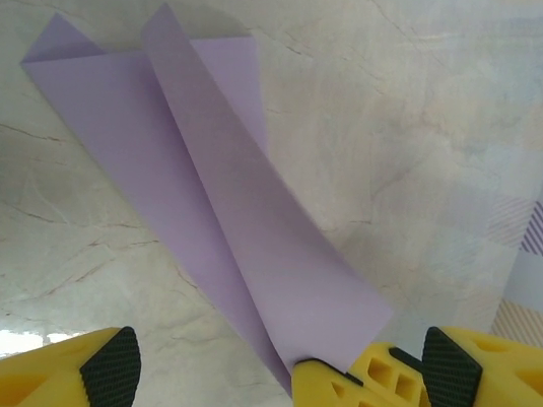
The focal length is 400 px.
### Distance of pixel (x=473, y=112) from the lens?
33.1 centimetres

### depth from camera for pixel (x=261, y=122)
16.7 centimetres

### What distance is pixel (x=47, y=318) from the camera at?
12.5 centimetres

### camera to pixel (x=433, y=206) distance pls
32.2 centimetres

